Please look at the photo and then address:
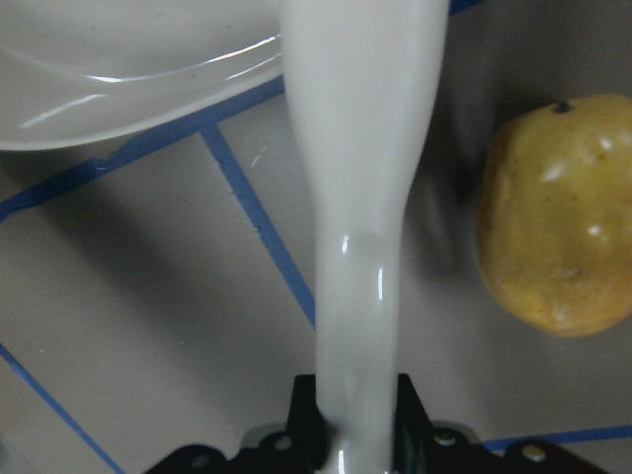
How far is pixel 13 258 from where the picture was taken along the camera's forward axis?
26.7 centimetres

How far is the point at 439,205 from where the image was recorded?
0.198 m

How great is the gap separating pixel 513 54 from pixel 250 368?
21.8cm

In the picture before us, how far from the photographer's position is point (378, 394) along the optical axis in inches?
5.32

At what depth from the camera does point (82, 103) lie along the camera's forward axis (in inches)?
8.07

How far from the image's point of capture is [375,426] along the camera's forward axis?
0.136 m

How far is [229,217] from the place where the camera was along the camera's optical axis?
22.3cm

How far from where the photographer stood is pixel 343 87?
12.8cm

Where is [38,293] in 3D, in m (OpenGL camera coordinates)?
(-0.175, -0.037, -0.280)

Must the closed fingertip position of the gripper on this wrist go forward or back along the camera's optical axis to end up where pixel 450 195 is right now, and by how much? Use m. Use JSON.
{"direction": "forward", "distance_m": 0.035}

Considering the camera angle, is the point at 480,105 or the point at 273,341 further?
the point at 273,341

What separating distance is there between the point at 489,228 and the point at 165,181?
5.82 inches

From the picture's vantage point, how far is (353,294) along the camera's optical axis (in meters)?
0.132

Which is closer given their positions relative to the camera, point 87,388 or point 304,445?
point 304,445

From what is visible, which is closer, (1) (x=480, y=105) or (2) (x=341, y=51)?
(2) (x=341, y=51)

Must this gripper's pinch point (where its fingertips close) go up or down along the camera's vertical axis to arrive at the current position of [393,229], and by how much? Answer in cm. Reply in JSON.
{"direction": "up", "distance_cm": 6.1}

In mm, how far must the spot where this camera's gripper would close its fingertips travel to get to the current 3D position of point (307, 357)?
108

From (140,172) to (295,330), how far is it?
0.116 m

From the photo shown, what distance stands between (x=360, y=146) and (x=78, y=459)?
0.396 m

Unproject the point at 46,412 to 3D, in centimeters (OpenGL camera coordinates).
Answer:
(-21.4, -13.9, -35.2)

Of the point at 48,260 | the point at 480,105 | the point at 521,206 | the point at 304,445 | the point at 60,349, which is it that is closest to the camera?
the point at 304,445

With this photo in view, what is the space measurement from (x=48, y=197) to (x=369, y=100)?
0.193 metres

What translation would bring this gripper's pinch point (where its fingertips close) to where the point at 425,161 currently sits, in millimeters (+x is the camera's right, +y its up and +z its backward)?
(32, 90, -30)

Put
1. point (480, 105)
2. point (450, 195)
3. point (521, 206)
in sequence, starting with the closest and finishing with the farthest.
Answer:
point (521, 206)
point (480, 105)
point (450, 195)

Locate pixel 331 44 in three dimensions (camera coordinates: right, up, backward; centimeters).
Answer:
(0.3, 5.3, -12.8)

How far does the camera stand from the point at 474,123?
0.178 m

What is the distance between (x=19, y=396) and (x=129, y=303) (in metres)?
0.166
